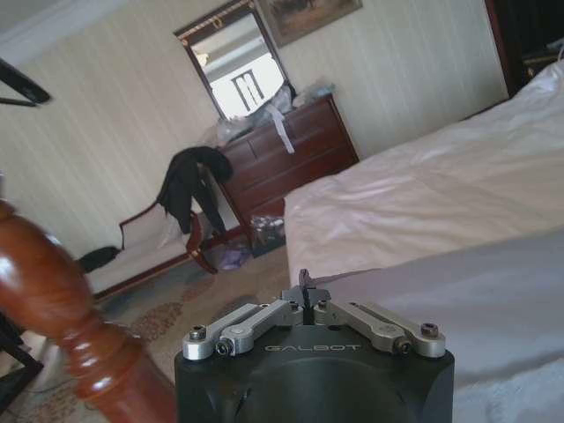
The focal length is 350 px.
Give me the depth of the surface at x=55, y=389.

232.1 cm, roughly.

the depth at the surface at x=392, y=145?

It's roughly 340.1 cm from the lens.

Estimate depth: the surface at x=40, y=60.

About 309.6 cm from the camera.

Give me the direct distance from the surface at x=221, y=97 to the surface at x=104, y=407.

They're about 309.4 cm apart.

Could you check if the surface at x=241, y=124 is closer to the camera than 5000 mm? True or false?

True.

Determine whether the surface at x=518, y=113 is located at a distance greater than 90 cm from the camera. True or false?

True.

